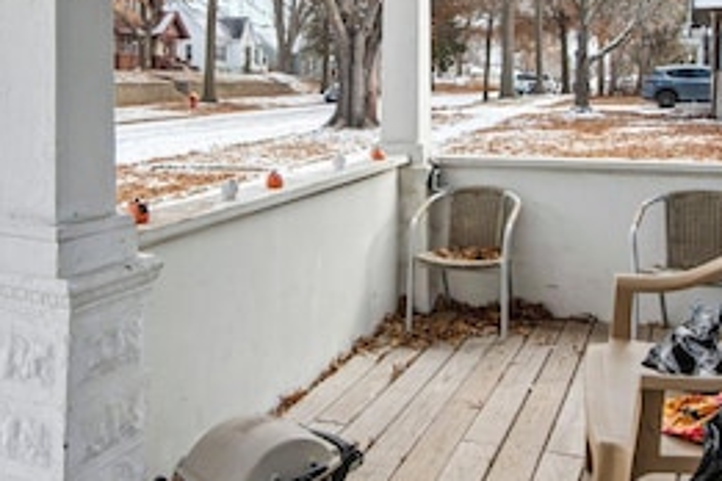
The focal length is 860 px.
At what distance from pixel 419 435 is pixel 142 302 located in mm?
1332

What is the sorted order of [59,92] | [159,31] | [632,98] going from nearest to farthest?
[59,92], [632,98], [159,31]

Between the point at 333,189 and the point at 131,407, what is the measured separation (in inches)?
69.2

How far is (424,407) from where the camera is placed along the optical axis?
3.39 meters

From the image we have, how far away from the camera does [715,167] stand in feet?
14.2

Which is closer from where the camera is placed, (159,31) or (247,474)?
(247,474)

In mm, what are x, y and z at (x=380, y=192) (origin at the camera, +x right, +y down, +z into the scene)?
(88, -254, 4336)

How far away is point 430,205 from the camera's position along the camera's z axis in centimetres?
462

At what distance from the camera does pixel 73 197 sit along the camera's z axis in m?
1.92

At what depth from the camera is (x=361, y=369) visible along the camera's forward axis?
3822 millimetres

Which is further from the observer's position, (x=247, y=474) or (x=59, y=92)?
(x=247, y=474)

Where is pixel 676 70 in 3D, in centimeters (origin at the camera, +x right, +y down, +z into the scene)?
(585, -323, 1629)

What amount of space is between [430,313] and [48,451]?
290 centimetres

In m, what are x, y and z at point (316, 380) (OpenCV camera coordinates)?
(-0.19, 0.56, 3.65)

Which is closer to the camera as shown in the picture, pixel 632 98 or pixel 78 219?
pixel 78 219

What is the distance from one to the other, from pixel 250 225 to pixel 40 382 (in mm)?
1165

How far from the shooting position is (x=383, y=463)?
291 centimetres

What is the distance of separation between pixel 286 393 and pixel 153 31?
91.9 ft

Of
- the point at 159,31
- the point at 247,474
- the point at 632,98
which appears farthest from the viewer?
the point at 159,31

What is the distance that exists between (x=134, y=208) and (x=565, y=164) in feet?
8.98

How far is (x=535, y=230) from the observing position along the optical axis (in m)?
4.66

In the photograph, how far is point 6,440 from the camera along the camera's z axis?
198 cm

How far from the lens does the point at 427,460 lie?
2.94m
